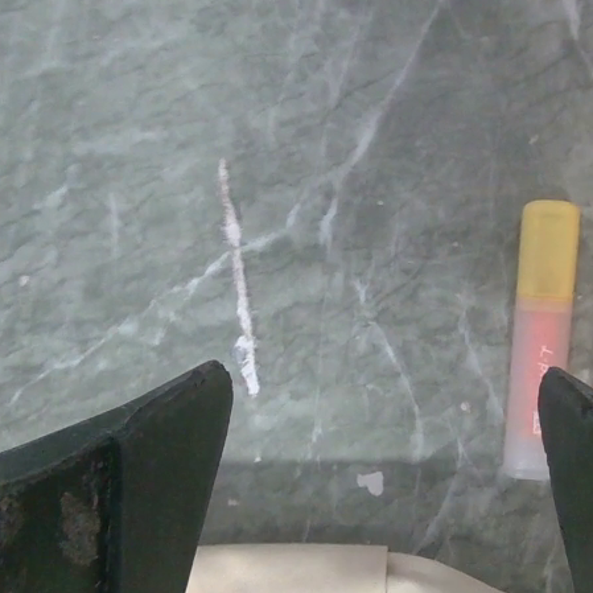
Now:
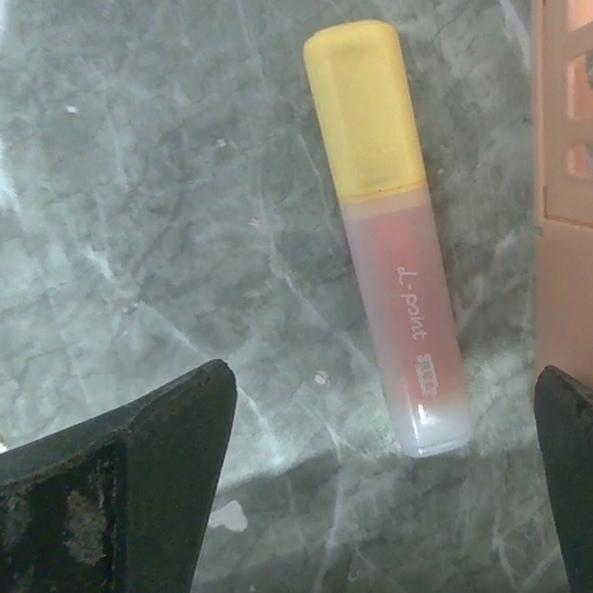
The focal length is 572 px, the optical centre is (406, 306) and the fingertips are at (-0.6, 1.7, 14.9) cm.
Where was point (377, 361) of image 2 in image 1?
[506, 405]
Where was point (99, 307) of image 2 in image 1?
[349, 317]
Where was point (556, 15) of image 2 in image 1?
out of view
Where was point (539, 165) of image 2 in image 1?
out of view
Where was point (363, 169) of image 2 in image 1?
[538, 282]
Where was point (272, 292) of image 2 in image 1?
[454, 340]
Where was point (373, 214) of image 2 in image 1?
[534, 309]
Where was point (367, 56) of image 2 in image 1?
[560, 221]
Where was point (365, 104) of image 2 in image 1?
[551, 246]
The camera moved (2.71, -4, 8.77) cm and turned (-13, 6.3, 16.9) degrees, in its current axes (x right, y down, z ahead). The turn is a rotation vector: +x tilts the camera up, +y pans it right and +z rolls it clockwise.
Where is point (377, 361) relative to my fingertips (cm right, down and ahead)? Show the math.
Match in image 1: (506, 405)
Lens distortion: small
Corrected for the turn = (506, 405) rotated by (13, -6.3, -16.9) degrees = (447, 252)
Disparity in y = 252 - 361 = -109 px
Pixels from centre = 252 - 306 = -54 px
Depth = (focal length * move down - pixels from centre * move ahead) / disparity = (572 * (-4) - (-54) * 8.77) / (-109) = (-2288 - (-473.58)) / (-109) = -1814.42 / (-109) = 16.6 cm
Right of the camera = (x - centre x) * depth / focal length = (377 - 406) * 16.6 / 572 = -0.8 cm
Down from the camera = (y - centre y) * depth / focal length = (361 - 306) * 16.6 / 572 = 1.6 cm
Offset = (right, down, depth) - fingertips = (-0.8, 1.6, 16.6) - (-0.6, 1.7, 14.9) = (-0.2, -0.1, 1.7) cm
If I closed now, would that point be between the fingertips? maybe
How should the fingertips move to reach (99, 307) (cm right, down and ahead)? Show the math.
Match in image 1: (349, 317)
Lens distortion: small
Corrected for the turn = (349, 317) rotated by (13, -6.3, -16.9) degrees = (270, 213)
Disparity in x = 270 - 99 = 171 px
Pixels from centre = 270 - 406 = -136 px
Depth = (focal length * move right - pixels from centre * move ahead) / disparity = (572 * 2.71 - (-136) * 8.77) / 171 = (1550.12 - (-1192.72)) / 171 = 2742.84 / 171 = 16.0 cm
Right of the camera = (x - centre x) * depth / focal length = (99 - 406) * 16.0 / 572 = -8.6 cm
Down from the camera = (y - centre y) * depth / focal length = (307 - 306) * 16.0 / 572 = 0.0 cm
Offset = (right, down, depth) - fingertips = (-8.6, 0.0, 16.0) - (-0.6, 1.7, 14.9) = (-8.0, -1.7, 1.1) cm
If I closed now, would that point be between the fingertips? no
